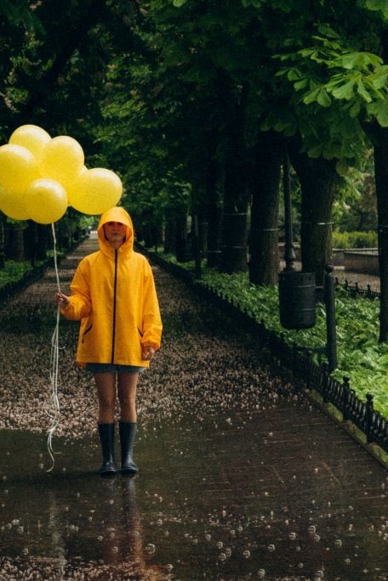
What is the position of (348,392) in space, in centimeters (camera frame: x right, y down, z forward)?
(150, 99, 1202)

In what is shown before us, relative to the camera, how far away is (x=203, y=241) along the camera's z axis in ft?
143

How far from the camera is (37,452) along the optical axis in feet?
36.5

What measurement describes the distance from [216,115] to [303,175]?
3.72m

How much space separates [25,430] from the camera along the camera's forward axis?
12373mm

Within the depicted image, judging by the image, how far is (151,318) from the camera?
392 inches

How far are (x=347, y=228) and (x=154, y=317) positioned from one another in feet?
183

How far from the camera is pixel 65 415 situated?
13.3m

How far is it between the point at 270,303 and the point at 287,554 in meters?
15.7

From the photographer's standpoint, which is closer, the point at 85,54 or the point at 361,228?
the point at 85,54

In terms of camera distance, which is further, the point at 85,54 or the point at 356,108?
the point at 85,54

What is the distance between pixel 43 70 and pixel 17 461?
57.4 ft

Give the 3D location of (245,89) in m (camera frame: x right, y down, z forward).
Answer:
(1.00, -3.93, 23.67)

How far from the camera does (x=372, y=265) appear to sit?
4388 centimetres

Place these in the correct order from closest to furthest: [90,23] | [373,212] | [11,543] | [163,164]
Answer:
[11,543], [90,23], [163,164], [373,212]

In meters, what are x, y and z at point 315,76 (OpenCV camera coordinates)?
(1.33, -2.37, 13.41)

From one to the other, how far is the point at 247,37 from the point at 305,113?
147 centimetres

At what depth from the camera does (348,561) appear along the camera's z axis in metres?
7.28

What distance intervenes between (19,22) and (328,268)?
4806 mm

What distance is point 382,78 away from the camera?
1293cm

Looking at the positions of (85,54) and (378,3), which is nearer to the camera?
(378,3)

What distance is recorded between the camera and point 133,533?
8026 millimetres

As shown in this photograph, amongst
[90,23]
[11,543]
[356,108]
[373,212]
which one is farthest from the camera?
[373,212]
